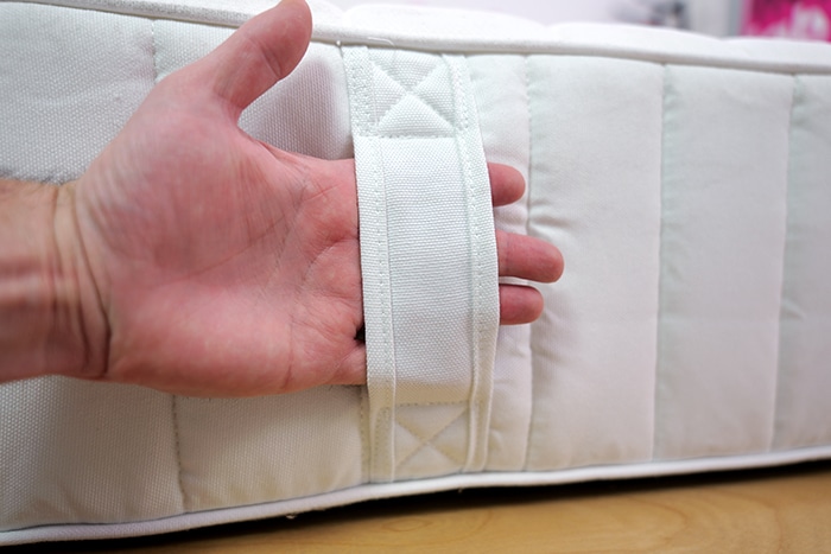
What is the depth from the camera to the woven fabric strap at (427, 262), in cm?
21.1
